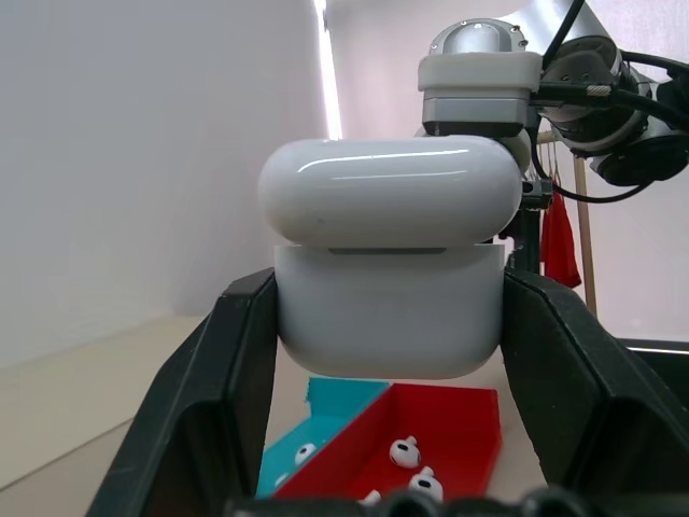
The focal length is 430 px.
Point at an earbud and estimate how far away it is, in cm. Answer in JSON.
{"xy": [405, 455], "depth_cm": 25.8}
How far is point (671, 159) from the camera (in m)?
0.295
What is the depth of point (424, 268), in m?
0.088
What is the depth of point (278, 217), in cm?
8.0
